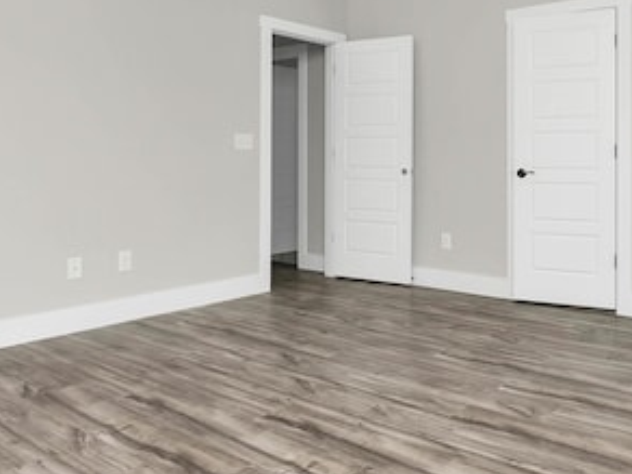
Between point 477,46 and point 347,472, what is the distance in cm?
363

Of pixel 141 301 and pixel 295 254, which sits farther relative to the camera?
pixel 295 254

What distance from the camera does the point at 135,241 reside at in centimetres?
444

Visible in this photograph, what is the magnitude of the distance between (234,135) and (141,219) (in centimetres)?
95

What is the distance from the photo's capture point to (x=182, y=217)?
467 cm

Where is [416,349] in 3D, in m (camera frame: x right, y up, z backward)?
(0.57, -0.61, -3.66)

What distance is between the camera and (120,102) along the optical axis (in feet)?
14.0

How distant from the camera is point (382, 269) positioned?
552cm

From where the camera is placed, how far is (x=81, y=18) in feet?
13.2

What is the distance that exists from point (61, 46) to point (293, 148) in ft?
11.2

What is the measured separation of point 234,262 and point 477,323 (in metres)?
1.85

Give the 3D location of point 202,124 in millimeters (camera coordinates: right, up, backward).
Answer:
(-791, 812, -4712)

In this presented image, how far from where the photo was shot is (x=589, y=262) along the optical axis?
14.5 ft

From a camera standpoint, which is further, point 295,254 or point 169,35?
point 295,254

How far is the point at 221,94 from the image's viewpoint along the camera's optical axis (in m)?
4.80

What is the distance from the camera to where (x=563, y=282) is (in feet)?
14.9

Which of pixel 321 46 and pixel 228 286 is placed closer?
pixel 228 286

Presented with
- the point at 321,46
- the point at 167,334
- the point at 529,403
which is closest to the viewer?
the point at 529,403

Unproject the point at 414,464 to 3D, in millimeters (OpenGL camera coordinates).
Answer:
(346, -767, -2321)

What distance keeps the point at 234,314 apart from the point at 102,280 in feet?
2.81

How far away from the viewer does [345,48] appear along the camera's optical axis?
5538mm

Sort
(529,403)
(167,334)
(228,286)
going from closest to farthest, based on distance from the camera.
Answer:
(529,403) < (167,334) < (228,286)

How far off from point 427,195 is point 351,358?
7.05 ft
